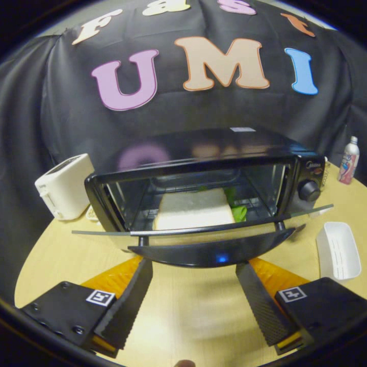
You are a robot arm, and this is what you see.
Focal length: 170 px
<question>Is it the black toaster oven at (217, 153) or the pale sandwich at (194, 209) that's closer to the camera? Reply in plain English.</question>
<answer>Checking the black toaster oven at (217, 153) against the pale sandwich at (194, 209), the one with less depth is the black toaster oven.</answer>
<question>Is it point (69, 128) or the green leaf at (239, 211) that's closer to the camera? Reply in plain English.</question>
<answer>Checking point (69, 128) against the green leaf at (239, 211), the one with less depth is the green leaf at (239, 211).</answer>
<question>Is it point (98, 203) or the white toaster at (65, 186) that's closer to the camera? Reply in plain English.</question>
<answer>Checking point (98, 203) against the white toaster at (65, 186), the one with less depth is point (98, 203).</answer>
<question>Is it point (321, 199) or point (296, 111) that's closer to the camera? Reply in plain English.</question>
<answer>Checking point (321, 199) against point (296, 111), the one with less depth is point (321, 199).</answer>
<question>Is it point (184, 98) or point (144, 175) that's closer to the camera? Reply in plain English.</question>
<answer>Checking point (184, 98) against point (144, 175), the one with less depth is point (144, 175).</answer>
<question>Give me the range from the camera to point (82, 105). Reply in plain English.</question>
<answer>In camera coordinates, point (82, 105) has a depth of 563 mm.</answer>
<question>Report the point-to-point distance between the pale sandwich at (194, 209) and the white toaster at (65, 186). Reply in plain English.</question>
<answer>As the crow flies, the pale sandwich at (194, 209) to the white toaster at (65, 186) is 376 mm.</answer>
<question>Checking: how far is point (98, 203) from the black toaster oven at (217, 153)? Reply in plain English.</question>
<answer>The Euclidean distance from point (98, 203) to the black toaster oven at (217, 153) measures 179 mm.</answer>
